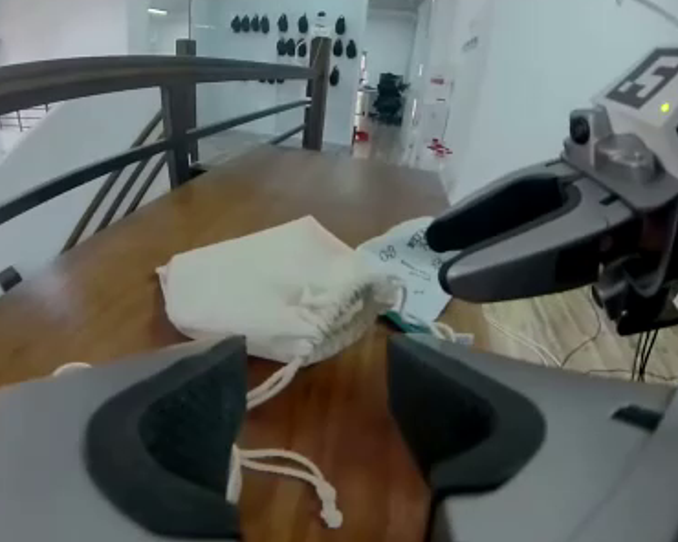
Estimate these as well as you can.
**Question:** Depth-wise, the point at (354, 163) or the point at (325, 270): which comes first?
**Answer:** point at (325, 270)

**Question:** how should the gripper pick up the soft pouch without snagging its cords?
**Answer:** grip the fabric body, clear of the loose cords.

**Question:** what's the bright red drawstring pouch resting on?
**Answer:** the pouch is actually off-white, and it's on a wooden table.

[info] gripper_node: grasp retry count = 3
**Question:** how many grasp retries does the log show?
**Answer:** 3 retries

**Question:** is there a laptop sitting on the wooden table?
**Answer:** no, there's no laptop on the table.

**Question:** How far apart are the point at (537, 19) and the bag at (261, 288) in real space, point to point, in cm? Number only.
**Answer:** 246.6

